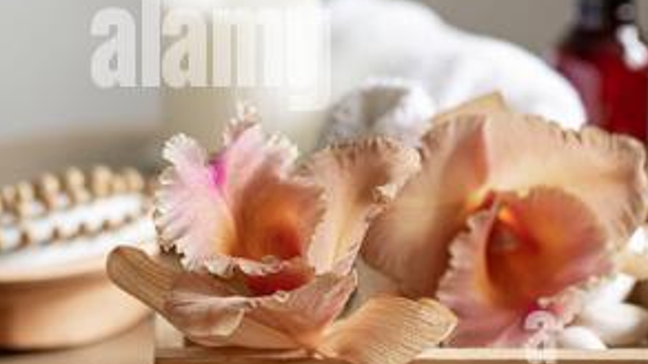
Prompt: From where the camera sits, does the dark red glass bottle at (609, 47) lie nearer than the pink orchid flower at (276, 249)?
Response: No.

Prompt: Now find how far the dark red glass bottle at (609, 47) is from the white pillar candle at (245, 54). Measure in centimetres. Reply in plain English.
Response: Between the white pillar candle at (245, 54) and the dark red glass bottle at (609, 47), the distance is 20.1 cm.

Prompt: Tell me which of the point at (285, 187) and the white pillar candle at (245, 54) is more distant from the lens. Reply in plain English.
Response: When the point at (285, 187) and the white pillar candle at (245, 54) are compared by camera distance, the farther is the white pillar candle at (245, 54).

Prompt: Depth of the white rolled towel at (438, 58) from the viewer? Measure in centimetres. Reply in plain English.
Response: The z-distance from the camera to the white rolled towel at (438, 58) is 132.0 cm.

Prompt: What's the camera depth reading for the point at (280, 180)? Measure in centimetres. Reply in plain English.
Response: In camera coordinates, the point at (280, 180) has a depth of 105.9 cm.

